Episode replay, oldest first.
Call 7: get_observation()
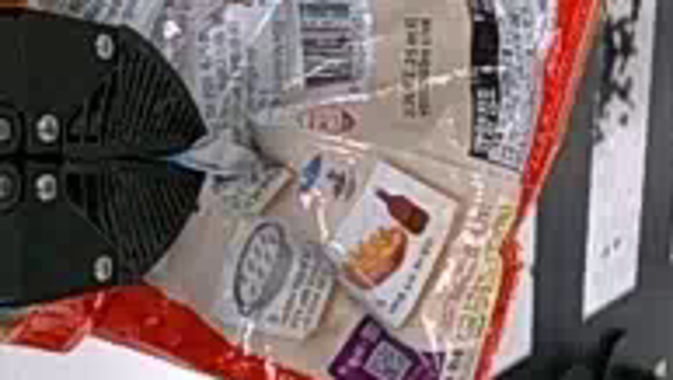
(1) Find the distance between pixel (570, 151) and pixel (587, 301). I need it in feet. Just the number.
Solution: 2.0
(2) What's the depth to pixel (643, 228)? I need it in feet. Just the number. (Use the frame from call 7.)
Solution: 9.2
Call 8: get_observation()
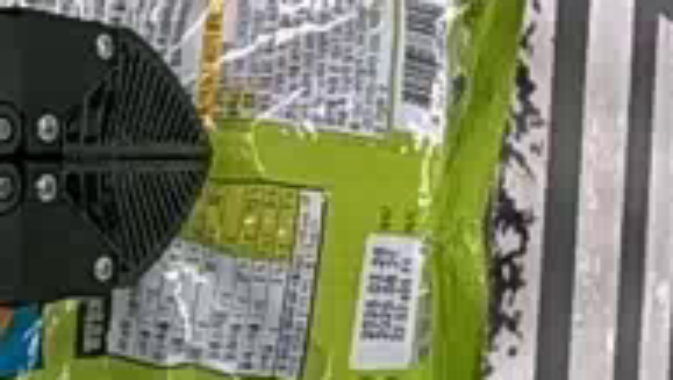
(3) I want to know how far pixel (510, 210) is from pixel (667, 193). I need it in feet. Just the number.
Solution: 6.2
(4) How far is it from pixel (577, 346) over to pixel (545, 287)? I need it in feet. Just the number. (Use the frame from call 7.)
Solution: 1.2
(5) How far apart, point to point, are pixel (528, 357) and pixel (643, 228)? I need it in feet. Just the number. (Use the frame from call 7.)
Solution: 2.7
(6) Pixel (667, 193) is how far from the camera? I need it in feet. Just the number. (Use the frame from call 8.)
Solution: 13.1
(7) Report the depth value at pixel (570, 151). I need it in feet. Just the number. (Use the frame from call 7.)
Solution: 7.6
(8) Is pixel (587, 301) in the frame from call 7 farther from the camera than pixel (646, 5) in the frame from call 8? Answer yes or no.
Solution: no
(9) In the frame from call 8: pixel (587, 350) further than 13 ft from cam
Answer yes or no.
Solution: no
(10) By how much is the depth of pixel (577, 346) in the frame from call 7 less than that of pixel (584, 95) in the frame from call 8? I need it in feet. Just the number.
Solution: 1.4
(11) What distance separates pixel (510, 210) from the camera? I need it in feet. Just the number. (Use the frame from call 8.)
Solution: 8.4
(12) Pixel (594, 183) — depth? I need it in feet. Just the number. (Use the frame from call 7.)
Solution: 8.1
